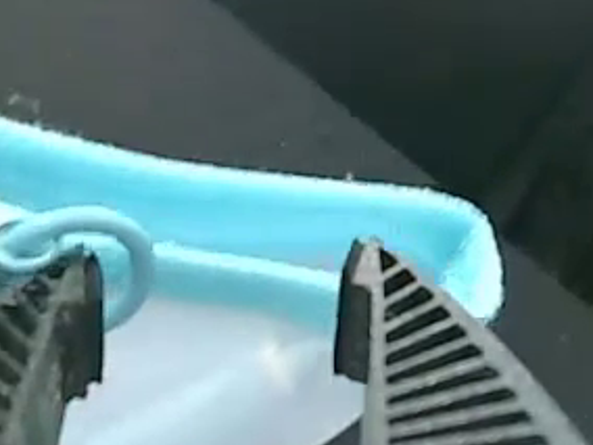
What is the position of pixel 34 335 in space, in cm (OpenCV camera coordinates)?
(-3.0, 1.3, 10.8)

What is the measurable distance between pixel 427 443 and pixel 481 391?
1.0 cm

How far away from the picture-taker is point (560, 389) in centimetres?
46.3

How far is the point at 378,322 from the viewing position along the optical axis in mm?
120

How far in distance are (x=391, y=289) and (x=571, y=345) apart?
1.249 ft

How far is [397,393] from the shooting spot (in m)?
0.107

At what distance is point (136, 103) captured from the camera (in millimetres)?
507

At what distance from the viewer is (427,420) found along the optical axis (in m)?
0.103

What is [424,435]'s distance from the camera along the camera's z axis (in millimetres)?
101

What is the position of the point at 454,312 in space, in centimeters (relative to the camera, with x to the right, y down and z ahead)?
(1.9, 1.1, 12.0)

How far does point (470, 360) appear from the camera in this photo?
4.37 inches

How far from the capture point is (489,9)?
76.7 cm

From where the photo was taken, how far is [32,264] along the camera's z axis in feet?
0.447

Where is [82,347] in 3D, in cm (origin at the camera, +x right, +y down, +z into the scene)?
(-2.8, 1.6, 12.3)

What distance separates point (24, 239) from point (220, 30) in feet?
1.547
